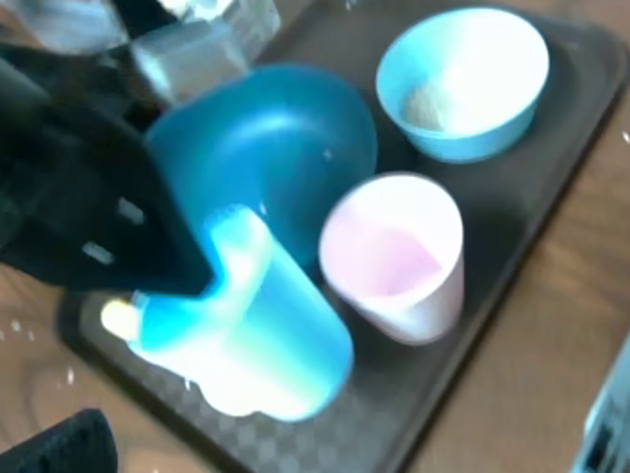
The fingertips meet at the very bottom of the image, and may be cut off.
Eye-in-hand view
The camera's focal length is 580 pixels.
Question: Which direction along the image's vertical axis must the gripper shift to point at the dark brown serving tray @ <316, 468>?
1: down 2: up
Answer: 1

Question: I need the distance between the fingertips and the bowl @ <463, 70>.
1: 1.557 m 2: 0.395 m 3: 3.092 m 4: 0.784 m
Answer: 2

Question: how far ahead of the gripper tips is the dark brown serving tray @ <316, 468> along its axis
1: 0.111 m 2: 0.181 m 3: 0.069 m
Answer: 2

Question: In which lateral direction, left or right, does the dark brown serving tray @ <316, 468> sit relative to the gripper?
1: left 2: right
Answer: 1

